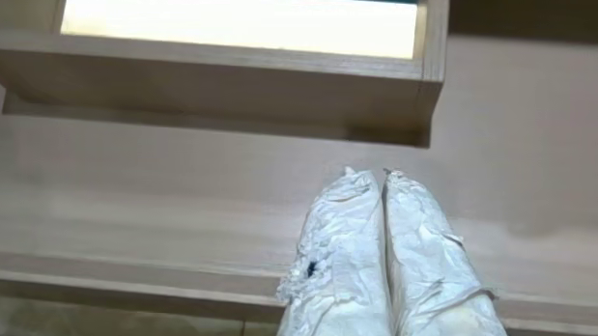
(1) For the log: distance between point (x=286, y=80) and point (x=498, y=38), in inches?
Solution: Close to 9.7 in.
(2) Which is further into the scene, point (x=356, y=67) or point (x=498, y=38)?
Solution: point (x=498, y=38)
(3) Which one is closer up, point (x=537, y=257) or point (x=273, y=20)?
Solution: Point (x=537, y=257) sits closer.
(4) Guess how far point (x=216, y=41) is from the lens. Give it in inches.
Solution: The camera is 27.5 in from point (x=216, y=41).
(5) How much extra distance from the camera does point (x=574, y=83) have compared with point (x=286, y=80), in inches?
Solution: Roughly 3.3 in farther from the camera.
